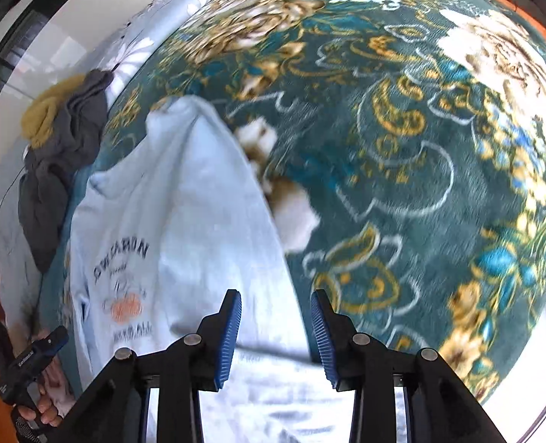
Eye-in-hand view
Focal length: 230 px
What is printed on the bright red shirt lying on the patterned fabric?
The shirt is pale, not bright red.
Can you tell how far the surface at <205, 245> is from the camera, in m? Format: JSON
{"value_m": 0.176}
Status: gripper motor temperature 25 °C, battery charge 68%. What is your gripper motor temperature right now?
My gripper motor temperature is 25 °C.
What is the distance between the camera and the surface at <201, 107>, in m? Format: JSON
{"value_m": 0.229}
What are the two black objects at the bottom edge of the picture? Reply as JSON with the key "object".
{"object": "gripper fingers"}
How far is the blanket @ <407, 164> away from the surface at <346, 178>, in m? Format: JSON
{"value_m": 0.048}
Okay, the surface at <304, 282> versus the surface at <336, 336>: which one's closer to the camera? Format: JSON
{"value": "surface at <336, 336>"}
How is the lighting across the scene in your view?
The lighting is uneven, with bright dappled patches of light falling across the fabrics.
